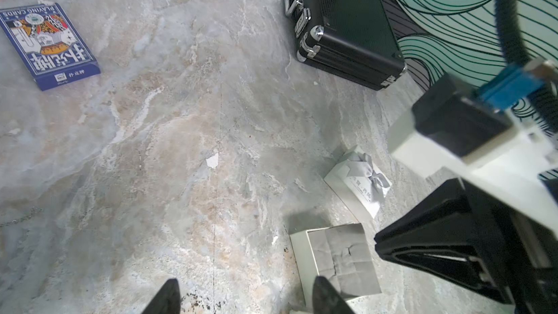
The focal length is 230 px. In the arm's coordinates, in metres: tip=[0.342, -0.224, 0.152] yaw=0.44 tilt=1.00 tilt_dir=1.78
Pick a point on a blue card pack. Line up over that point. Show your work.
Blue card pack: at (58, 57)
Where the gripper would land: (195, 284)
Error right in the image: about -0.167 m
Error up in the image: about 0.197 m
Image right, in the arm's axes = (cos(yaw), sin(yaw)) = (cos(0.44), sin(0.44)) = (0.905, 0.426)
Image up, in the arm's axes = (-sin(yaw), cos(yaw)) = (-0.426, 0.905)
Move = error right * image right + error up * image up = -0.167 * (0.905, 0.426) + 0.197 * (-0.426, 0.905) = (-0.235, 0.107) m
Goal = tip + move = (0.342, -0.224) + (-0.235, 0.107) = (0.107, -0.117) m
Distance to move = sqrt((-0.235)^2 + 0.107^2) = 0.258 m
Lined up before the move (within 0.02 m)? 0.258 >= 0.02, so no
